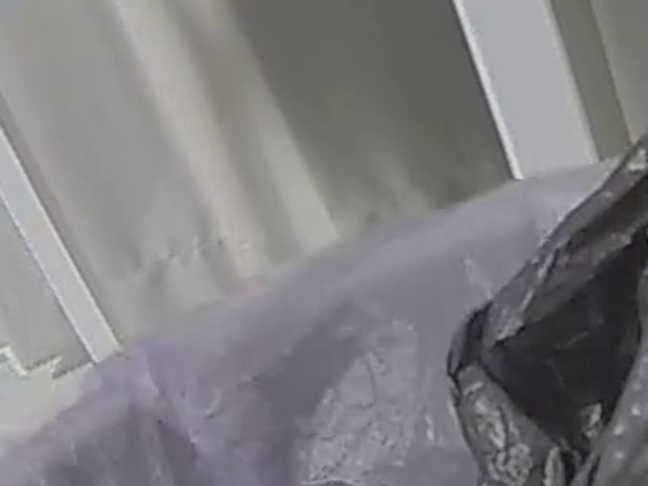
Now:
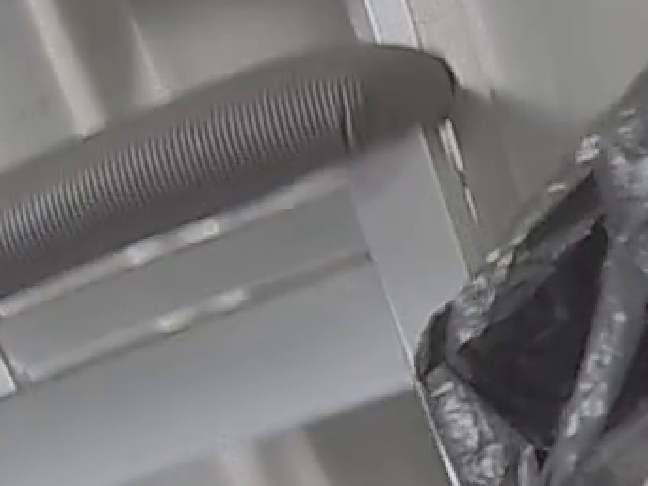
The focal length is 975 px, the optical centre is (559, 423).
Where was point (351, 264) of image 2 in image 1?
out of view
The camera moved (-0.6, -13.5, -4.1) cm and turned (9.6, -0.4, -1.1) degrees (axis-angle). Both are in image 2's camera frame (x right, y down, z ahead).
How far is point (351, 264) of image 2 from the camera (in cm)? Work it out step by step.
Same point in image 1: out of view, so can't triangulate
Depth: about 27.7 cm
